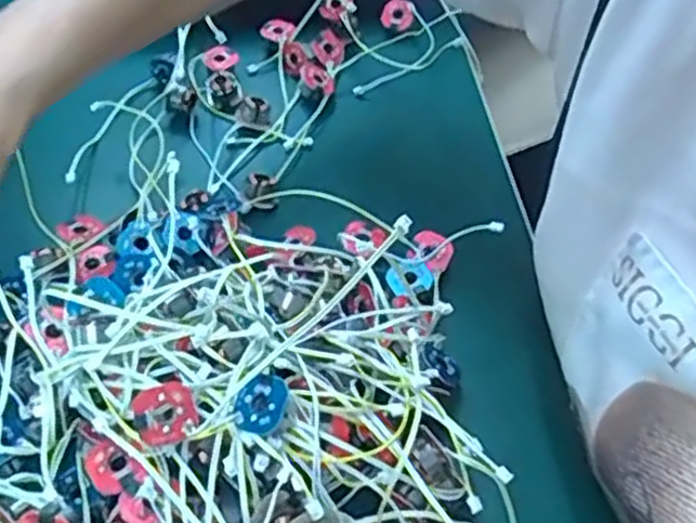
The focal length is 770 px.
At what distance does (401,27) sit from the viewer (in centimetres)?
47.8

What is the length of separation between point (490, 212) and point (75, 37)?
21.2 cm

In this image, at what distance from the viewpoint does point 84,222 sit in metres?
0.361

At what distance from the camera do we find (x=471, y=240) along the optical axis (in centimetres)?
38.2

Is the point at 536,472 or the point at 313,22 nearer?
the point at 536,472

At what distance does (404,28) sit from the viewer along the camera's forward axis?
477 millimetres

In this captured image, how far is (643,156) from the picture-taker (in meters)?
0.229

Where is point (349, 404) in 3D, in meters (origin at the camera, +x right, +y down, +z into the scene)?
(0.000, 0.049, 0.266)

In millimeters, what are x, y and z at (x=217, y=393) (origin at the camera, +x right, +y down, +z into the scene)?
(-44, 44, 259)

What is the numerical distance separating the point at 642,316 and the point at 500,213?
0.164 m

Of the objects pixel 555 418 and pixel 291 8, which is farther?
pixel 291 8

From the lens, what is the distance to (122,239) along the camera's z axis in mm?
347

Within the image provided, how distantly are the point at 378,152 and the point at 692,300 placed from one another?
0.230 metres

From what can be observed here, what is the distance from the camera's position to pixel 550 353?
340 millimetres

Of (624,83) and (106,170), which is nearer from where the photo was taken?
(624,83)

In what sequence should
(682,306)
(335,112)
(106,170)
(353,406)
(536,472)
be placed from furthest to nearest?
(335,112) > (106,170) > (536,472) > (353,406) > (682,306)

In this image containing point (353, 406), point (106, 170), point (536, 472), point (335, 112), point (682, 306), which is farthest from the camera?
point (335, 112)

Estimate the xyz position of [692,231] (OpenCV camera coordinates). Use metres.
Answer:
(0.099, -0.009, 0.221)

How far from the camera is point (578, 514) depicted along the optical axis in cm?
29.9

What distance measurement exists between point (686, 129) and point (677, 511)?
0.111m

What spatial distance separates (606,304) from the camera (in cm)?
24.7

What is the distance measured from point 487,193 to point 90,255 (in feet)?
0.645
